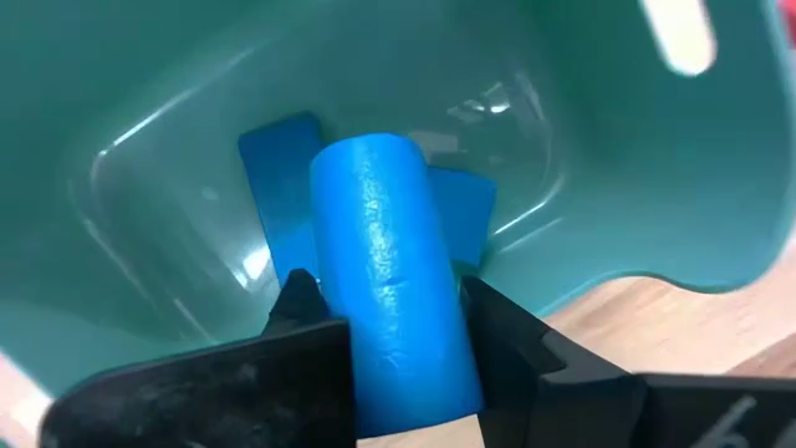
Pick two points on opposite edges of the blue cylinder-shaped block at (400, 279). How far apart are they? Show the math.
Physical size ≈ 2.7 cm
Edge pixels: (326, 298), (449, 267)
Size in the image = sqrt((449 - 326)^2 + (298 - 267)^2) = 127 px
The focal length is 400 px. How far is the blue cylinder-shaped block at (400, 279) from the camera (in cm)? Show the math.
Distance = focal length * physical size / size in the image = 400 * 2.7 / 127 = 8.5 cm
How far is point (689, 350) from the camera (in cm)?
19.6
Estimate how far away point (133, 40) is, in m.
0.116
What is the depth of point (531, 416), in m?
0.063
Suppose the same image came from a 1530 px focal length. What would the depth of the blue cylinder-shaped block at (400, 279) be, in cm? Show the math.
Distance = focal length * physical size / size in the image = 1530 * 2.7 / 127 = 32.5 cm
